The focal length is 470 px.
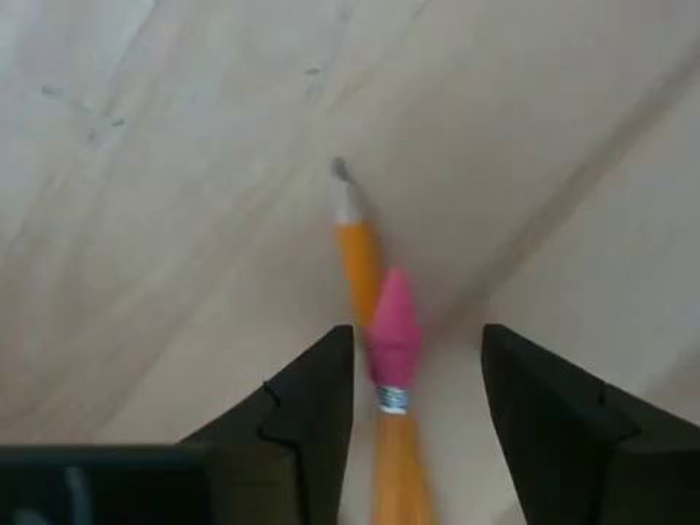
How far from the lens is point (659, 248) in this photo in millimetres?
98

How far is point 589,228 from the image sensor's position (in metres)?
0.10

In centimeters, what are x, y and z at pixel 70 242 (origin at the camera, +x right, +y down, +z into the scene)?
(-6.6, -0.5, 11.6)

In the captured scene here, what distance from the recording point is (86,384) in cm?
12.4

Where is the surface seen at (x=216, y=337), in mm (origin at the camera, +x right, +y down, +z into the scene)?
(-32, 18, 116)

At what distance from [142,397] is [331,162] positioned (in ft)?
0.25

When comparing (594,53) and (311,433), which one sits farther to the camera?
(594,53)

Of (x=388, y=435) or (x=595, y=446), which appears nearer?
(x=595, y=446)

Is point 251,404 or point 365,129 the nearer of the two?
point 251,404

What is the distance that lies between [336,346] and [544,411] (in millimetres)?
40

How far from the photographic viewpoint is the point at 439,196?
102 millimetres

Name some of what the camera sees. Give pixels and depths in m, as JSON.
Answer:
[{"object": "orange pencil", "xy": [397, 436], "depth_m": 0.113}]

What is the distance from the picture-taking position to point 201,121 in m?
0.10

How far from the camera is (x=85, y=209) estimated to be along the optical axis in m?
0.11

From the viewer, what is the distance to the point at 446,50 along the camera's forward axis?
9.5cm

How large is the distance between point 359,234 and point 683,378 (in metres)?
0.08

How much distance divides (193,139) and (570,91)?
8.1 centimetres

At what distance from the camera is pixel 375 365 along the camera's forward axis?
0.361 ft
